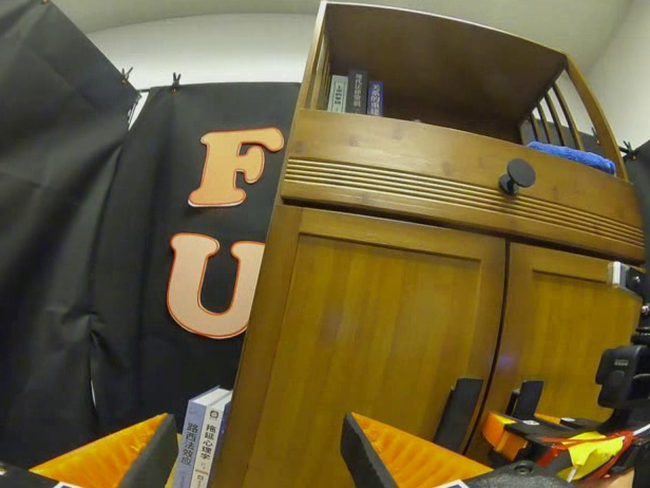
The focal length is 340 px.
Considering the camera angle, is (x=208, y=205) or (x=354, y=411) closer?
(x=354, y=411)

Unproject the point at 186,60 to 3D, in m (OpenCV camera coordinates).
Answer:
(-0.814, -1.340, 1.718)

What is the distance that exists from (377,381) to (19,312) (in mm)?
787

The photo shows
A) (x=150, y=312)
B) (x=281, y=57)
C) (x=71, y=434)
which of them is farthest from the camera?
(x=281, y=57)

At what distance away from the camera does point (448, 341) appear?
34.4 cm

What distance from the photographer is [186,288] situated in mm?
1009

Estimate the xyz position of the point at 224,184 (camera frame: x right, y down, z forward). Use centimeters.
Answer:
(-33.7, -23.4, 109.4)

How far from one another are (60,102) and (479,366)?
3.787 ft

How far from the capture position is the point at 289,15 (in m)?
1.807

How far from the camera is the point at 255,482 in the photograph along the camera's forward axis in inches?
11.65

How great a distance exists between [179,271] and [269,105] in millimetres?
768

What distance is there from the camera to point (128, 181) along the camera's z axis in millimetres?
934

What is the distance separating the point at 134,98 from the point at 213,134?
1.210 ft

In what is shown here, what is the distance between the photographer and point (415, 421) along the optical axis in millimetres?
318

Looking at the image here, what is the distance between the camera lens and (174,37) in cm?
178.2

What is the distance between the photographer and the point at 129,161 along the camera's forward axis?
3.125 ft

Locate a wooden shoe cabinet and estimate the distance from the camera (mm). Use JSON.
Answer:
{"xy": [392, 333], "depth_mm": 347}

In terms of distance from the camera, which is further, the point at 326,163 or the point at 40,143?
the point at 40,143
